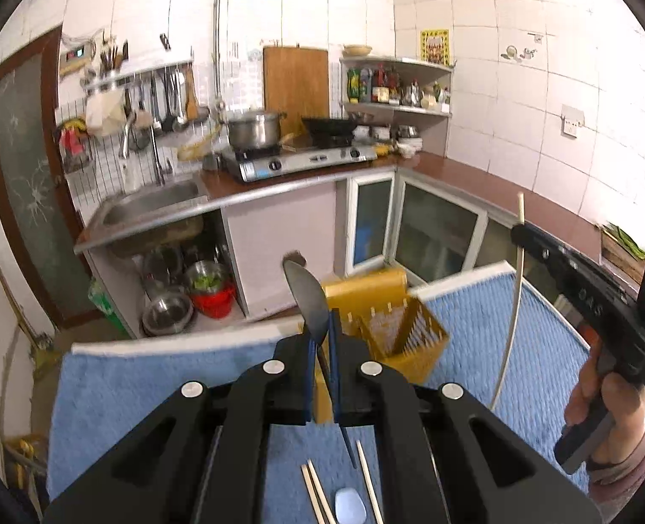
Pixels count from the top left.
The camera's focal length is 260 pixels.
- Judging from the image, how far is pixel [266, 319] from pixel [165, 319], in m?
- 0.522 m.
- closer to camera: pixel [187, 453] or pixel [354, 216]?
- Pixel [187, 453].
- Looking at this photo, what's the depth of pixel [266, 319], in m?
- 1.293 m.
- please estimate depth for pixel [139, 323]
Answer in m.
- 1.029 m.
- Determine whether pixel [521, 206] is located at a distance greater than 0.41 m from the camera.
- Nope.
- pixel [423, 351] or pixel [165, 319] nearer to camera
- Pixel [423, 351].
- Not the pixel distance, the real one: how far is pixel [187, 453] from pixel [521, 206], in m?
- 0.250 m.
